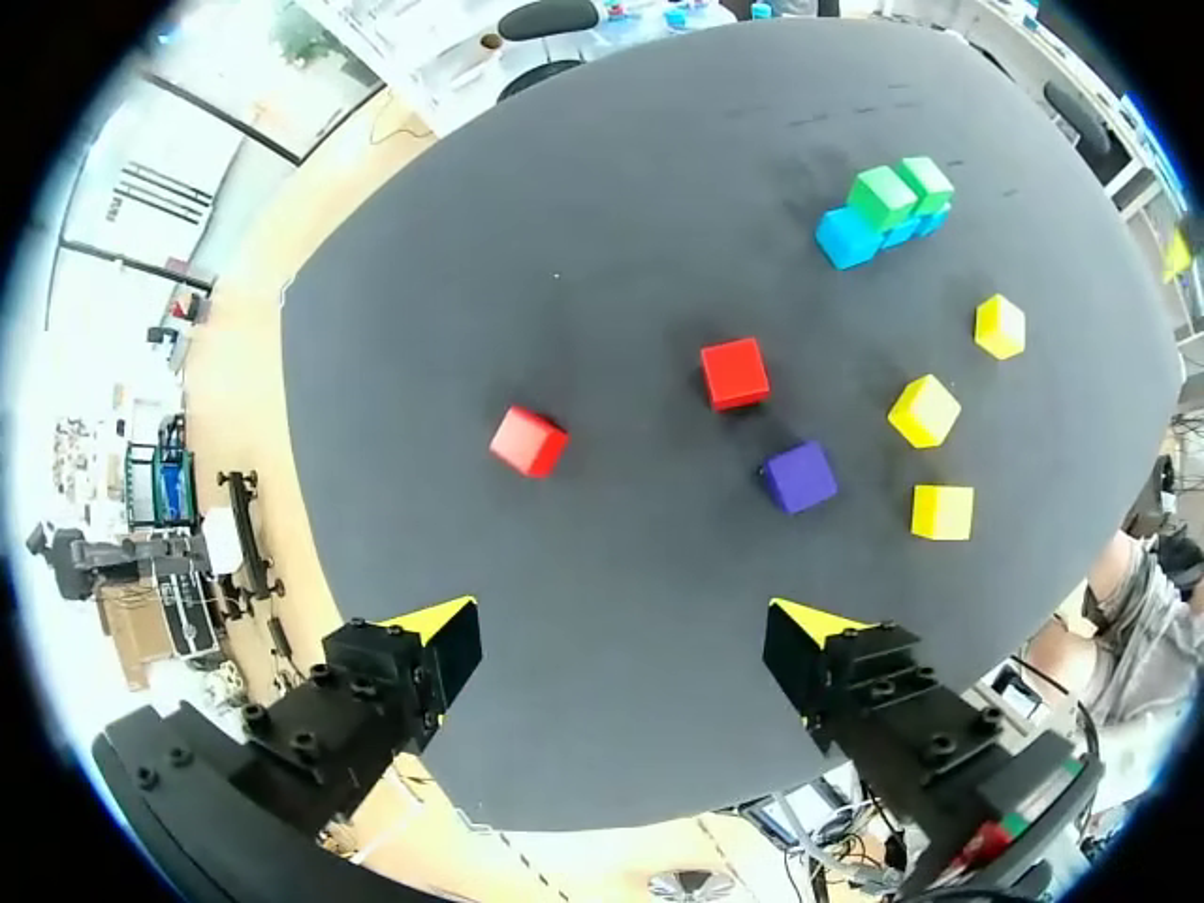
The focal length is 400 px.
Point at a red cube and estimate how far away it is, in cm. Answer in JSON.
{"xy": [529, 443], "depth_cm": 21.9}
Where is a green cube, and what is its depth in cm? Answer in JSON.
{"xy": [879, 196], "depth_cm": 15.1}
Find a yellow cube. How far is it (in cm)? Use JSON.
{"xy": [943, 508], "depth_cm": 16.5}
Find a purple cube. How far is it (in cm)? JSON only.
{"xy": [800, 480], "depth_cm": 18.6}
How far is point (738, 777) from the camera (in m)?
0.210
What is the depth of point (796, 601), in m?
0.211
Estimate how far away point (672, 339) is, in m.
0.233
